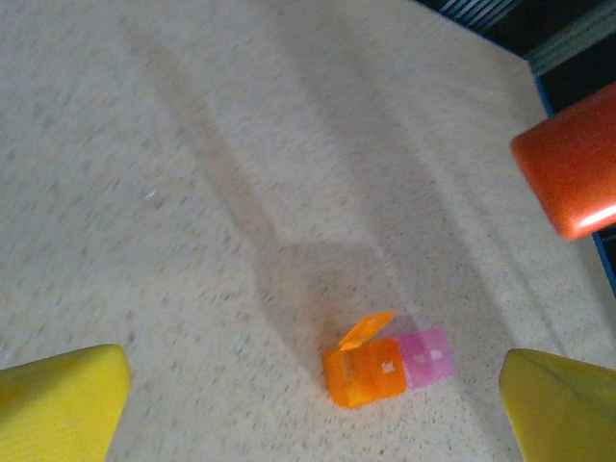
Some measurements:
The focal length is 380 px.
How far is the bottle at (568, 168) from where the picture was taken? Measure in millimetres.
141 mm.
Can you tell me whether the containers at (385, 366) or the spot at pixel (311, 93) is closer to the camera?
The containers at (385, 366) is nearer the lens.
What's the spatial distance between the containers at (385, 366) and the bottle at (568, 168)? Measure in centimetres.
Straight line: 18.2 cm.
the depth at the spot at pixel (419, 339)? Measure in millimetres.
Depth: 297 mm.
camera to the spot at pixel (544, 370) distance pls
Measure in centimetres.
About 7.6 cm from the camera.
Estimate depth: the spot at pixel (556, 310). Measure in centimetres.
Looks like 48.1 cm.
